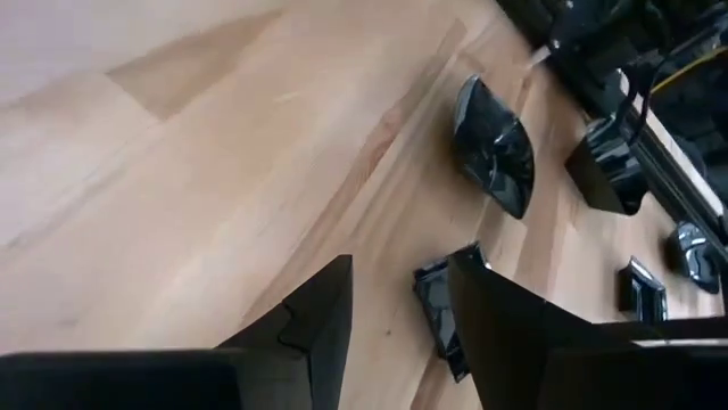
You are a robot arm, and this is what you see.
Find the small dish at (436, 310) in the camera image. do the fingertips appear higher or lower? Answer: Higher
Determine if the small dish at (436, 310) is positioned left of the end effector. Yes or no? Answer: No
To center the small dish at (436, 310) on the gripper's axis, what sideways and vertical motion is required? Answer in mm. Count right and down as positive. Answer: 26, 71
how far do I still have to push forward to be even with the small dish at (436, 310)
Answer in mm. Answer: 76
